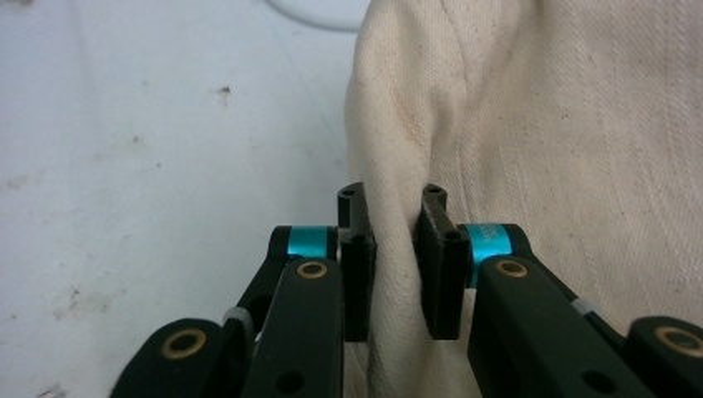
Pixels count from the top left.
Euclidean the hat located at x=531, y=123–the point at x=425, y=143: 76 mm
the hat located at x=531, y=123 depth estimate: 154 mm
true distance the point at x=672, y=297 to the point at x=24, y=300: 253 mm
